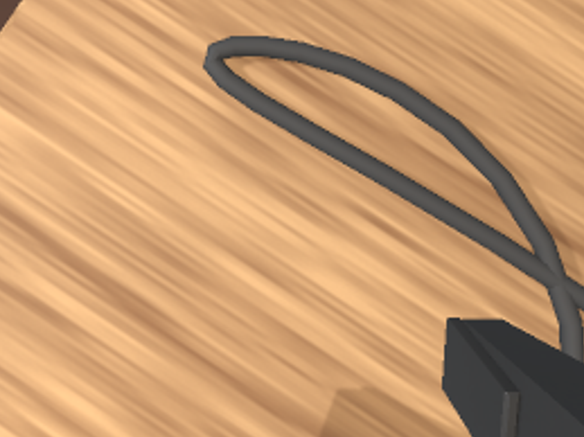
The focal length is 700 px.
**At what distance from the camera does the surface at (75, 145) appear in inches?**
Around 6.1 inches

**Does the gap between the lens and the surface at (361, 116) exceed 15 inches? (Y/N)**
N

**What is the true 3D distance from the surface at (499, 181) to the surface at (122, 30) in inches?**
Around 3.7 inches

**What's the range from the camera to the surface at (499, 181) in inches?**
Around 6.6 inches

**What distance is the surface at (122, 30) from the camera at in inches?**
Around 6.2 inches

**How far off is the surface at (425, 413) from the surface at (454, 1) in inches?**
Around 3.8 inches

**In the actual world, the surface at (361, 116) is how far from the surface at (75, 145) in inches?**
Around 2.6 inches

**distance from camera to the surface at (454, 1) in inches?**
Around 6.7 inches

